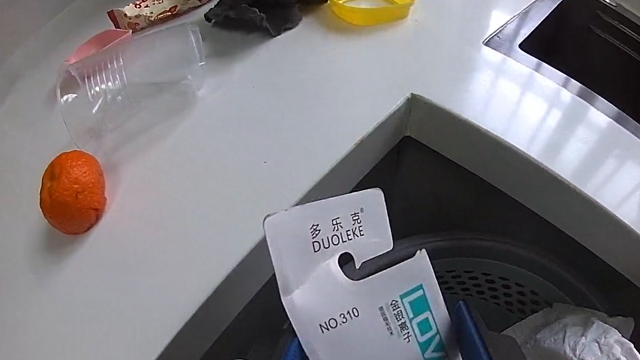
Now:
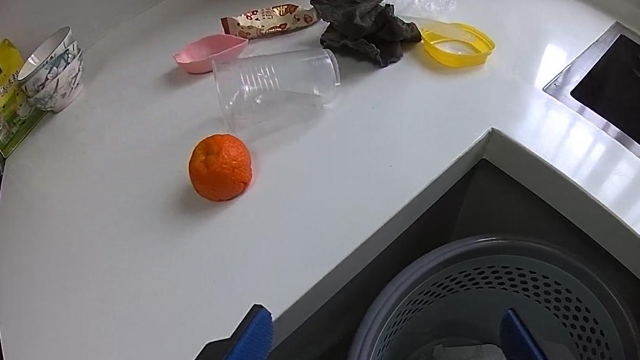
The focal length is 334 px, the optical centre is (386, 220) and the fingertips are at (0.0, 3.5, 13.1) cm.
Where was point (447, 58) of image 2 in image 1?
[355, 15]
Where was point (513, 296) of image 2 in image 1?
[465, 298]
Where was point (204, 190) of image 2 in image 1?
[55, 223]
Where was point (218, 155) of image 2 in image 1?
[59, 180]
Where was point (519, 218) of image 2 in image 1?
[461, 206]
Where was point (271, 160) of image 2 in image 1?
[133, 171]
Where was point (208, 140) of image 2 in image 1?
[54, 161]
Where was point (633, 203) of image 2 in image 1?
[595, 169]
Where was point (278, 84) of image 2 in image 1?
[127, 76]
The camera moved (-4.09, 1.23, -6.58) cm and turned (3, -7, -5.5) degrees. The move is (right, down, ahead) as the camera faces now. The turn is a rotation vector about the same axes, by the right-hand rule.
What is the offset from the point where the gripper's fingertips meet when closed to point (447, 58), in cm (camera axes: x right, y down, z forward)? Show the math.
Match in image 1: (355, 15)
Lens distortion: too large to triangulate
Estimated depth ≈ 30.0 cm
Right of the camera ≈ 6.0 cm
Down from the camera ≈ -16.0 cm
Offset = (right, down, depth) - fingertips = (6.0, -16.0, 30.0) - (0.0, 3.5, 13.1) = (6.0, -19.5, 16.9) cm
Would closing now pinch that exact spot? no
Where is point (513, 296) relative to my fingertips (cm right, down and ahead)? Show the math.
Match in image 1: (465, 298)
Lens distortion: too large to triangulate
Estimated depth ≈ 34.8 cm
Right of the camera ≈ 14.1 cm
Down from the camera ≈ 8.5 cm
Offset = (right, down, depth) - fingertips = (14.1, 8.5, 34.8) - (0.0, 3.5, 13.1) = (14.1, 5.0, 21.7) cm
Would closing now pinch that exact spot? no
